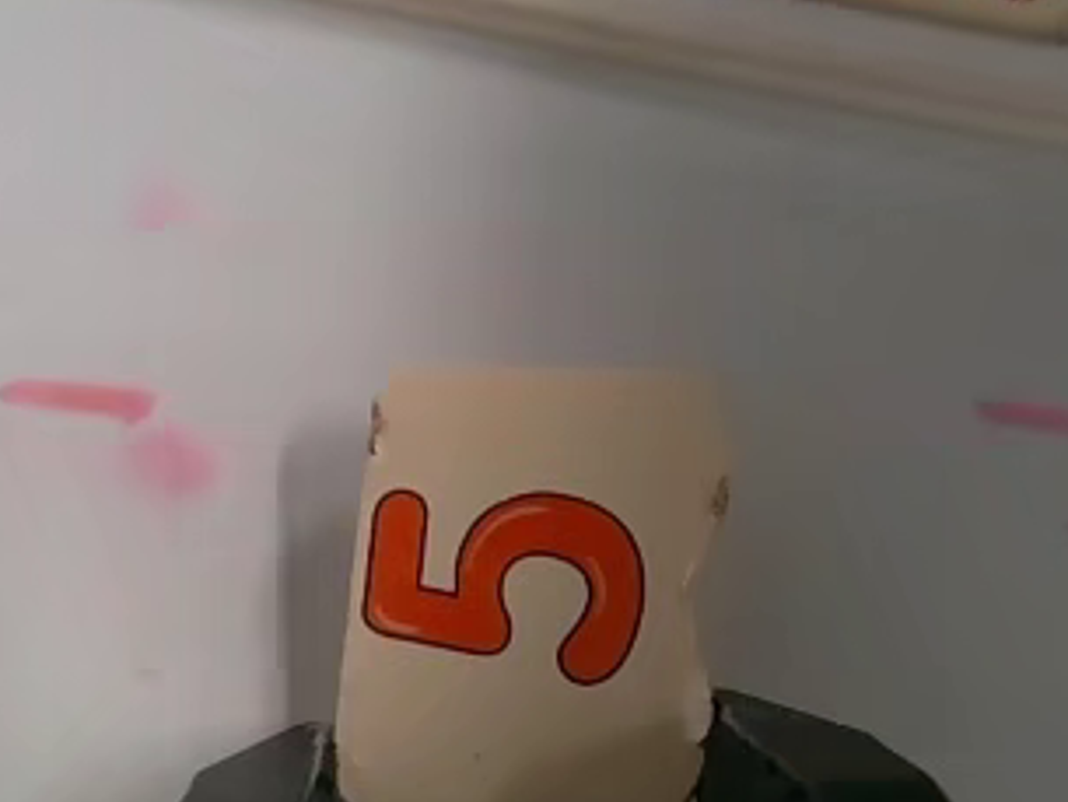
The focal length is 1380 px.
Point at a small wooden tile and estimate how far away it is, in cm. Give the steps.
Position in the image: (523, 681)
Opposite edges: (356, 584), (687, 611)
Size in pixels = √((687 - 356)² + (611 - 584)²) = 332 px
True size ≈ 2.4 cm
Distance = focal length · true size / size in pixels = 1380 · 2.4 / 332 = 10.0 cm
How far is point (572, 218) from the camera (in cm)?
13.0
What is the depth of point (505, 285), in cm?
12.7
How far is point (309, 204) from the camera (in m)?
0.132
